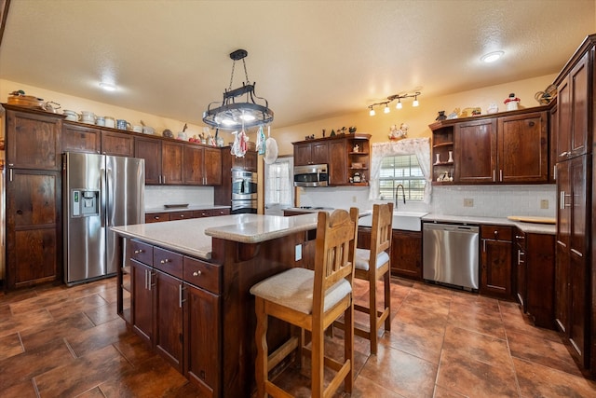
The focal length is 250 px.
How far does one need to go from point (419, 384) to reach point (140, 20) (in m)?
3.53

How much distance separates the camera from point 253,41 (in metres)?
2.42

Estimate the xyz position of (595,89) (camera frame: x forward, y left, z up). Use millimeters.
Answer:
(1615, -1928, 706)

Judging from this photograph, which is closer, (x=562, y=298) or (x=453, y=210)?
(x=562, y=298)

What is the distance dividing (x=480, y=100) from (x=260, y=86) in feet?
10.1

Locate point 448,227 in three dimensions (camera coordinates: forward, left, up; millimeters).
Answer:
(3180, -1918, -368)

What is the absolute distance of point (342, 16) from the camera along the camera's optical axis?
208cm

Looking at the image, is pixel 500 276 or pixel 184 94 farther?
pixel 184 94

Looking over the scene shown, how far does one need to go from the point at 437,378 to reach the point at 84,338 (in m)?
2.80

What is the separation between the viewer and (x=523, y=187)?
329cm

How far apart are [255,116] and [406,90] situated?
243 centimetres

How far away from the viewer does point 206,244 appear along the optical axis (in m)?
1.57

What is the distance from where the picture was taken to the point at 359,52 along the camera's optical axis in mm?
2596

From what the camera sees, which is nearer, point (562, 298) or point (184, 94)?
point (562, 298)

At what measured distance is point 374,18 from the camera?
2.10m

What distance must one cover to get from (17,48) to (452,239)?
5255 millimetres

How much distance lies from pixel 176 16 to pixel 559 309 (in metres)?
4.09

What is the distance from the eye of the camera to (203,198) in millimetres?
5641

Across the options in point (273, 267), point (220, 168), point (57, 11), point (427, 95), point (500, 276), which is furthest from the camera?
point (220, 168)

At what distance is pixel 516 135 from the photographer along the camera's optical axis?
307cm

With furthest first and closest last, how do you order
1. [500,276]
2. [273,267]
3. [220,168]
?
[220,168], [500,276], [273,267]

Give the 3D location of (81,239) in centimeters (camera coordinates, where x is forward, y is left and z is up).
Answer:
(337, 293, -54)

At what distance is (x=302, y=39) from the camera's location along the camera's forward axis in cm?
239
